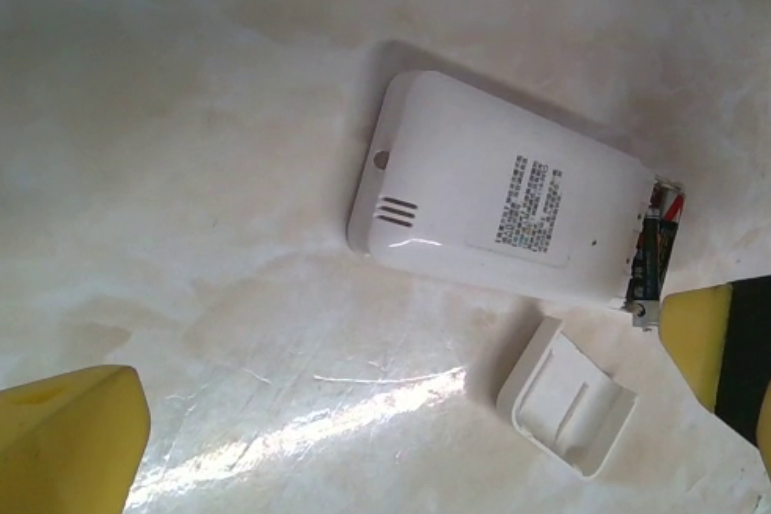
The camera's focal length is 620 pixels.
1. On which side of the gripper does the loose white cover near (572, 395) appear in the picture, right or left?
Right.
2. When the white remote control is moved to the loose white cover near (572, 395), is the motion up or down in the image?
Down.
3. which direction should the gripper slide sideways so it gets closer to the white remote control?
Right.
